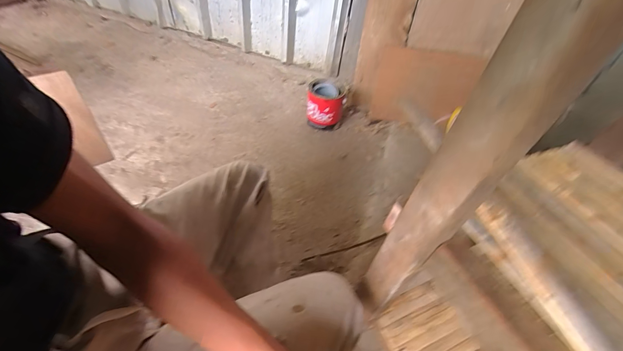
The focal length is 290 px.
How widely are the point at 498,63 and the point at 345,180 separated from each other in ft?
2.598

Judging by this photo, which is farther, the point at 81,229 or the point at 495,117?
the point at 81,229

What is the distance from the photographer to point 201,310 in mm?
326

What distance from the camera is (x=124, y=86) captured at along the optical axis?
1289mm

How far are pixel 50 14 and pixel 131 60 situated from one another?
2.305 feet

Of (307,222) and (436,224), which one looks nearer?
(436,224)

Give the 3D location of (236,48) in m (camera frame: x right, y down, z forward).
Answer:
(-0.414, -0.705, 1.583)

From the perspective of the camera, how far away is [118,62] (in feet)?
4.619

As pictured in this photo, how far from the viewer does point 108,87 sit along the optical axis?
1268 millimetres

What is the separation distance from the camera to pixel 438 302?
65.5 cm

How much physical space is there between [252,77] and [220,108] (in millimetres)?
319

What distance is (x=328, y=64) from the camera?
1457mm

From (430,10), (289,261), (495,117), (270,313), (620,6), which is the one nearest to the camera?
(620,6)

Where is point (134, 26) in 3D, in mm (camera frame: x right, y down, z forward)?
(-1019, -862, 1651)

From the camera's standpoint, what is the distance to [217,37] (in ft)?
5.283

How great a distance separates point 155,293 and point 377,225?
2.196 ft

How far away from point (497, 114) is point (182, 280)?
1.174ft

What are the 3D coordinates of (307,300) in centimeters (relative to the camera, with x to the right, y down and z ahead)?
(-0.6, 19.0, 43.7)

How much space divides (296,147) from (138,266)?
0.830 meters

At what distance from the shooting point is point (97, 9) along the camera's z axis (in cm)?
172.6

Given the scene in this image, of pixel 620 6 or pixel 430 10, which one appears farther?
pixel 430 10

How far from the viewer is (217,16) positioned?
1.551 m

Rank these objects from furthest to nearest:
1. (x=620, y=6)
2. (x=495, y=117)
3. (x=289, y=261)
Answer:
(x=289, y=261), (x=495, y=117), (x=620, y=6)
